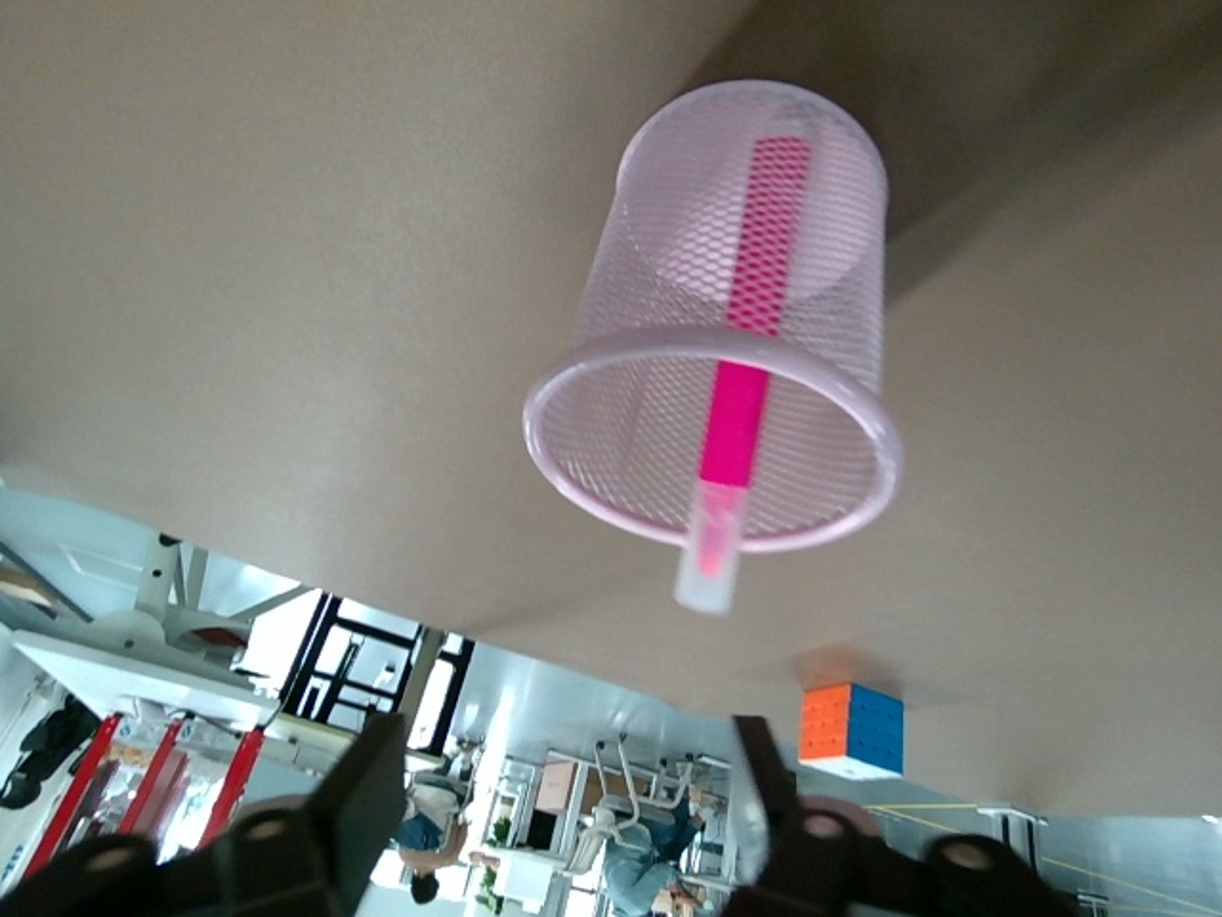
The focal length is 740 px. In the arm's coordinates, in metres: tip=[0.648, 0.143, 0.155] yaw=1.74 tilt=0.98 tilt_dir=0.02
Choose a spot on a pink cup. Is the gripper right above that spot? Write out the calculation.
Pink cup: at (716, 325)
Where the gripper would land: (648, 393)
Offset right in the image ≈ 0.016 m
Offset up in the image ≈ 0.059 m
Image right, in the arm's axes = (cos(yaw), sin(yaw)) = (cos(1.74), sin(1.74)) = (-0.168, 0.986)
Image up, in the arm's axes = (-sin(yaw), cos(yaw)) = (-0.986, -0.168)
Move = offset right × image right + offset up × image up = 0.016 × (-0.168, 0.986) + 0.059 × (-0.986, -0.168) = (-0.061, 0.006) m
Goal = tip + move = (0.648, 0.143) + (-0.061, 0.006) = (0.587, 0.149) m
Distance to move = √((-0.061)² + 0.006²) = 0.061 m
Lined up (within 0.02 m)? 0.061 ≥ 0.02, so no
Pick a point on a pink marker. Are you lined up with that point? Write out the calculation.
Pink marker: at (736, 392)
Where the gripper would land: (648, 393)
Offset right in the image ≈ 0.024 m
Offset up in the image ≈ 0.004 m
Image right, in the arm's axes = (cos(yaw), sin(yaw)) = (cos(1.74), sin(1.74)) = (-0.168, 0.986)
Image up, in the arm's axes = (-sin(yaw), cos(yaw)) = (-0.986, -0.168)
Move = offset right × image right + offset up × image up = 0.024 × (-0.168, 0.986) + 0.004 × (-0.986, -0.168) = (-0.008, 0.023) m
Goal = tip + move = (0.648, 0.143) + (-0.008, 0.023) = (0.640, 0.166) m
Distance to move = √((-0.008)² + 0.023²) = 0.024 m
Lined up (within 0.02 m)? 0.024 ≥ 0.02, so no
